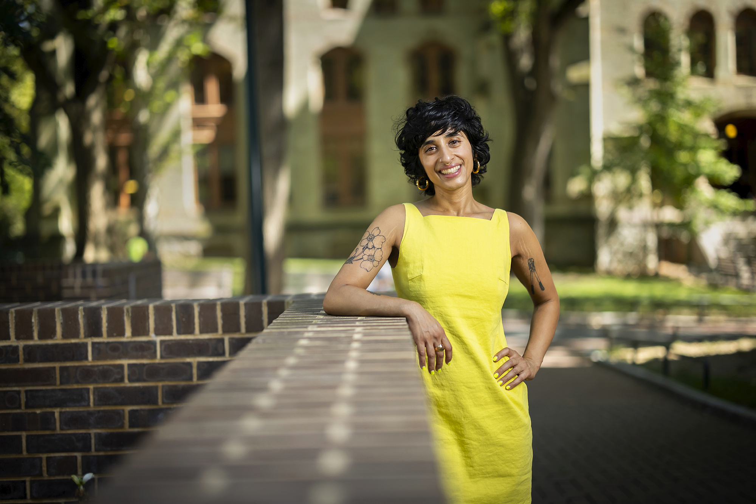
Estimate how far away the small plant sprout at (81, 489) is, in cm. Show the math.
Endpoints: (82, 476), (82, 502)
True span ≈ 10.9 cm
Apparent span = 502 − 476 = 26 px
Focal length ≈ 660 px
Depth = focal length × true span / apparent span = 660 × 10.9 / 26 = 276.7 cm
